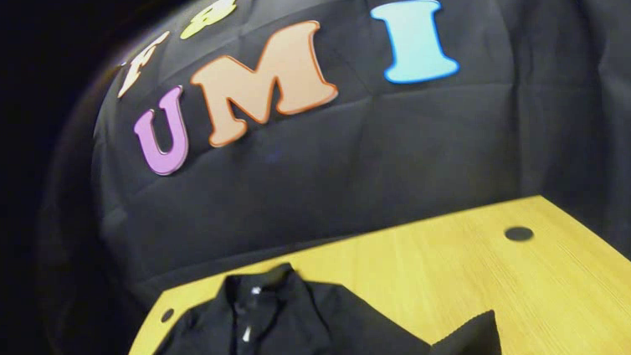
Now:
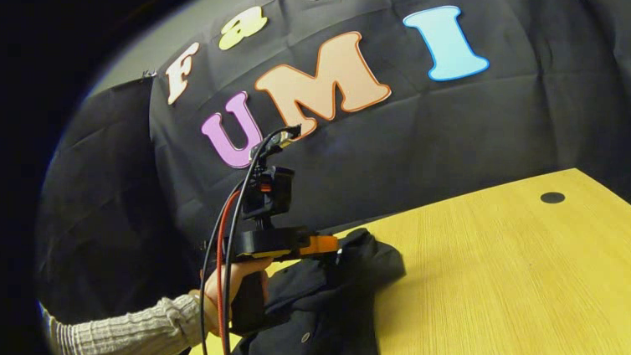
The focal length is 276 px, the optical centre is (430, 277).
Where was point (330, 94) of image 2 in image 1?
[268, 91]
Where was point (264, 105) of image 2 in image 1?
[196, 103]
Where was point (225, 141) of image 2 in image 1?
[152, 143]
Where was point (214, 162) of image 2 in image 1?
[140, 166]
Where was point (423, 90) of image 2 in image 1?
[375, 93]
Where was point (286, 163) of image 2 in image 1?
[210, 173]
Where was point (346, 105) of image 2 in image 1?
[282, 106]
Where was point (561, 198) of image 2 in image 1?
[531, 232]
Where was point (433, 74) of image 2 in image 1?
[390, 74]
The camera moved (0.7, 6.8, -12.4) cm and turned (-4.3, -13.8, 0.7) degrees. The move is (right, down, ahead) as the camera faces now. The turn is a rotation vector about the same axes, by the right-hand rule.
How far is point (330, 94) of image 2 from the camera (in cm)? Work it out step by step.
In image 1: (268, 91)
Lens distortion: too large to triangulate
Depth by eye ≈ 58.8 cm
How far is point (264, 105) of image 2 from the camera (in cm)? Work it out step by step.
In image 1: (196, 103)
Lens distortion: too large to triangulate
Depth by eye ≈ 58.6 cm
